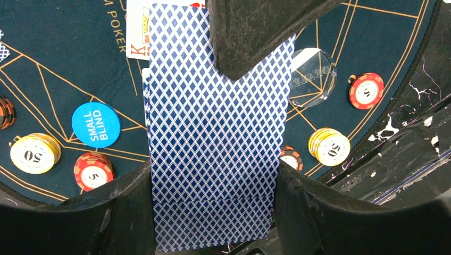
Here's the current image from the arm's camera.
Width of the blue disc please. Answer in inches. 2.0 inches.
